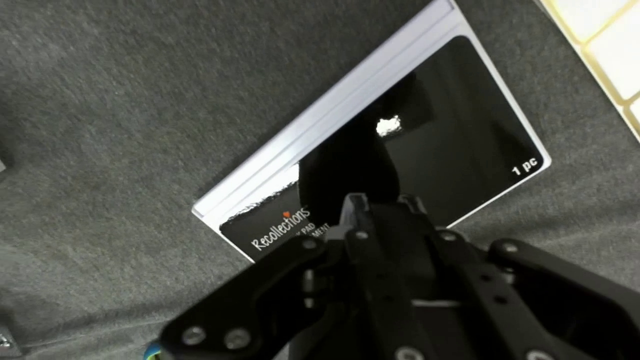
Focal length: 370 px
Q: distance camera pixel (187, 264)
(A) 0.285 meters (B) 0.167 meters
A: (A) 0.285 meters
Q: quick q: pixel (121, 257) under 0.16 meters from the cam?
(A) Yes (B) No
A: (B) No
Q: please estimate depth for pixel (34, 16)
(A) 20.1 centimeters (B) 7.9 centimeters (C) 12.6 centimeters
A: (A) 20.1 centimeters
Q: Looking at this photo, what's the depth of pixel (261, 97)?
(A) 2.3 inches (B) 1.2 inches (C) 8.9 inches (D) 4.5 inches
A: (C) 8.9 inches
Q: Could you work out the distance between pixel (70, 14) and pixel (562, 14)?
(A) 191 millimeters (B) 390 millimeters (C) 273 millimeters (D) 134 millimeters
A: (C) 273 millimeters
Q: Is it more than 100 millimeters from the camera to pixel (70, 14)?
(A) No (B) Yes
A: (B) Yes
